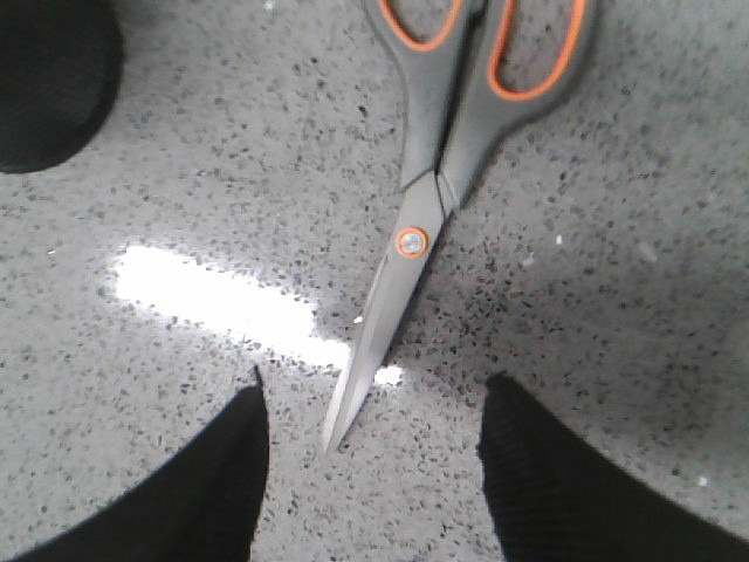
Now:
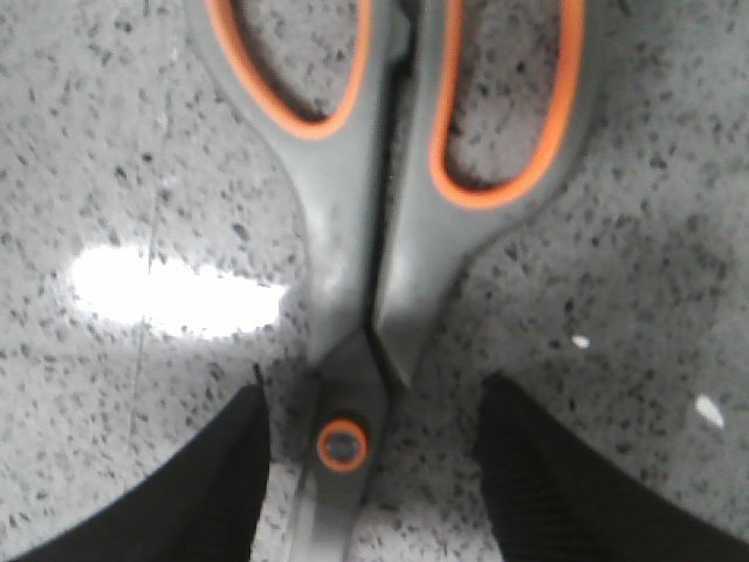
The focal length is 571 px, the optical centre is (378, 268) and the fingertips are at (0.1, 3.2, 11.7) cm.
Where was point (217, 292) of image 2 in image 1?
[342, 148]
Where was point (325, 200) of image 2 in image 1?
[422, 86]
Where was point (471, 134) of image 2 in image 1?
[513, 63]
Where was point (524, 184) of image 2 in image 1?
[542, 88]
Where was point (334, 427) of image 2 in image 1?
[406, 231]
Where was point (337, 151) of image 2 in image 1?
[433, 59]
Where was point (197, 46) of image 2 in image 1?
out of view
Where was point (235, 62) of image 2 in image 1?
[382, 4]
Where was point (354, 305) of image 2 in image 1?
[429, 153]
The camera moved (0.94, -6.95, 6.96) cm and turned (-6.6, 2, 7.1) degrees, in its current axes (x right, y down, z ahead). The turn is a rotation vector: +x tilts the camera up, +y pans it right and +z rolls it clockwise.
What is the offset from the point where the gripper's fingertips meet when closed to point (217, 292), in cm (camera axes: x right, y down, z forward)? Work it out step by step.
In image 1: (342, 148)
Lens distortion: small
Corrected for the turn = (342, 148) rotated by (6.6, -2, -7.1) degrees = (301, 84)
Disparity in y = 84 - 292 = -208 px
Pixels from centre = 84 - 268 = -184 px
Depth = (focal length * move down - pixels from centre * move ahead) / disparity = (571 * (-6.95) - (-184) * 6.96) / (-208) = (-3968.45 - (-1280.64)) / (-208) = -2687.81 / (-208) = 12.9 cm
Right of the camera = (x - centre x) * depth / focal length = (217 - 378) * 12.9 / 571 = -3.6 cm
Down from the camera = (y - centre y) * depth / focal length = (292 - 268) * 12.9 / 571 = 0.5 cm
From the fingertips = (right, down, depth) - fingertips = (-3.6, 0.5, 12.9) - (0.1, 3.2, 11.7) = (-3.7, -2.7, 1.2) cm
Is that point where the fingertips would close? no
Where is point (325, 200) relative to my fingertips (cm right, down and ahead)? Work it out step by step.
In image 1: (422, 86)
Lens distortion: small
Corrected for the turn = (422, 86) rotated by (6.6, -2, -7.1) degrees = (376, 8)
Disparity in y = 8 - 200 = -192 px
Pixels from centre = 8 - 268 = -260 px
Depth = (focal length * move down - pixels from centre * move ahead) / disparity = (571 * (-6.95) - (-260) * 6.96) / (-192) = (-3968.45 - (-1809.6)) / (-192) = -2158.85 / (-192) = 11.2 cm
Right of the camera = (x - centre x) * depth / focal length = (325 - 378) * 11.2 / 571 = -1.0 cm
Down from the camera = (y - centre y) * depth / focal length = (200 - 268) * 11.2 / 571 = -1.3 cm
From the fingertips = (right, down, depth) - fingertips = (-1.0, -1.3, 11.2) - (0.1, 3.2, 11.7) = (-1.1, -4.5, -0.5) cm
Is that point where the fingertips would close? no
